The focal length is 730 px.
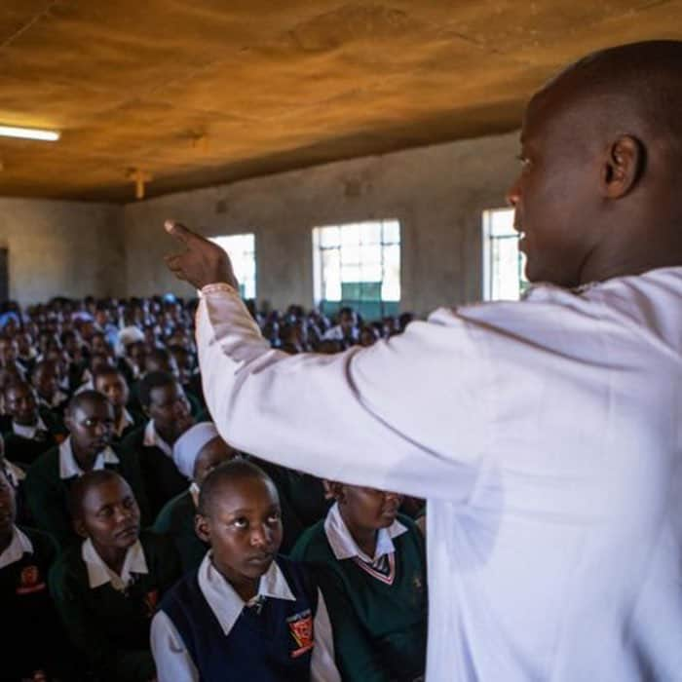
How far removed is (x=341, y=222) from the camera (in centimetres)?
978

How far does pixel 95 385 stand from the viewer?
4172 millimetres

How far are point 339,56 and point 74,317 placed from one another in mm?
5342

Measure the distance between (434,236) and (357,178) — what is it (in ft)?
4.87

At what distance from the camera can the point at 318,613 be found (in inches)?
75.6

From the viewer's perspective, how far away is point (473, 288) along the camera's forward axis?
823 cm

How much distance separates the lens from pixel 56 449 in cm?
323

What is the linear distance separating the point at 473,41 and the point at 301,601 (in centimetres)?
381

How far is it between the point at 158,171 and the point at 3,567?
8698mm

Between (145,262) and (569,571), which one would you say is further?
(145,262)

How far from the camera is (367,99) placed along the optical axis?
19.9ft

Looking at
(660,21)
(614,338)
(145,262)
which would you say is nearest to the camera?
(614,338)

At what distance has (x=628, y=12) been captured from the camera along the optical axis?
409cm

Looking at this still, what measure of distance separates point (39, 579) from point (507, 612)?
6.75 ft

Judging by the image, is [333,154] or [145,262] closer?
[333,154]

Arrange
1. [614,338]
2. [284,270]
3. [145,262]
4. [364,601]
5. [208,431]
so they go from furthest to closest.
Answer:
[145,262] > [284,270] > [208,431] > [364,601] > [614,338]

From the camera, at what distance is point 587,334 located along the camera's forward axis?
0.68 metres

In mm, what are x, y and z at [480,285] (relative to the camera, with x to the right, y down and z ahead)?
(1564, -616, 8141)

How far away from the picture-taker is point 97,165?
31.4 feet

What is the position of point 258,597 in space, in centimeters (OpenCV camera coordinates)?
(-21, 66, 186)

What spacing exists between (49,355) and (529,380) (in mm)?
5104

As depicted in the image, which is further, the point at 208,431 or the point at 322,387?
the point at 208,431

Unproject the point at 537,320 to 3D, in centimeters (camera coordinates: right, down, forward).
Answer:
(19, -2, 70)
